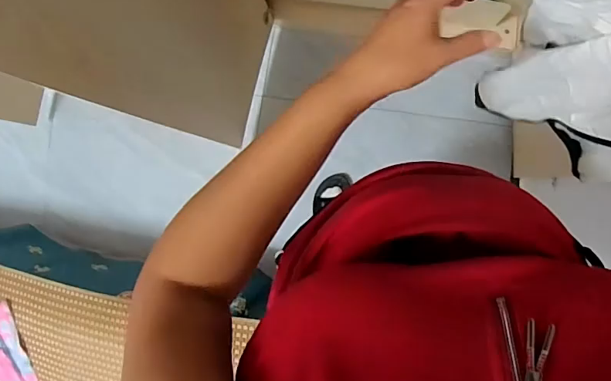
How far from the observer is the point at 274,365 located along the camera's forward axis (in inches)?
10.82

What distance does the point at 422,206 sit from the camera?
1.216 ft

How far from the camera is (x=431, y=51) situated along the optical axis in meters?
0.343

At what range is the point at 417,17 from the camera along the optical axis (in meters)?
0.348

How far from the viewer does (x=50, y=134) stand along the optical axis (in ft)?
5.179

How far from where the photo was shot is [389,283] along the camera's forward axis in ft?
0.994

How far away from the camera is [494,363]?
226mm

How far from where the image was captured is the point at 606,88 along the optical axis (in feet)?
1.045

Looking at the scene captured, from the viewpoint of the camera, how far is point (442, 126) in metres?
1.389
